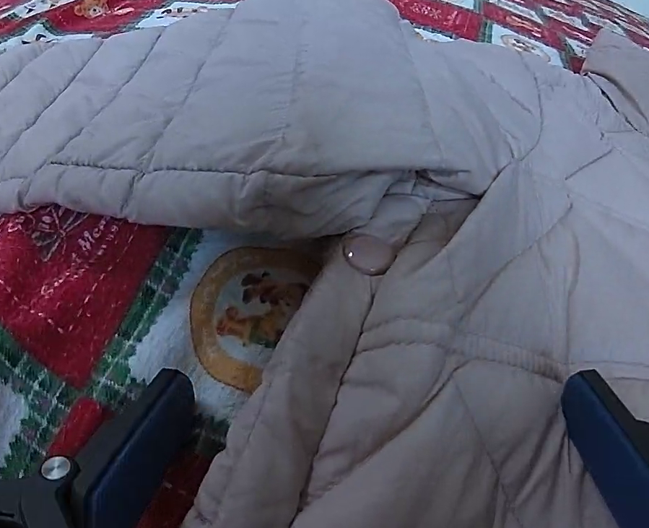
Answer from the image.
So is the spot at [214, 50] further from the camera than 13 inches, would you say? no
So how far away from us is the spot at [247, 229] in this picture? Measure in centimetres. 13.4 centimetres
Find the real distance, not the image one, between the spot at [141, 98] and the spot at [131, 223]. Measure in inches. 2.4 inches
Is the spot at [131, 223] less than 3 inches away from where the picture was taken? no
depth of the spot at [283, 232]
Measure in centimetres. 13.5 centimetres
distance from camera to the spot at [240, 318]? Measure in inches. 5.2 inches
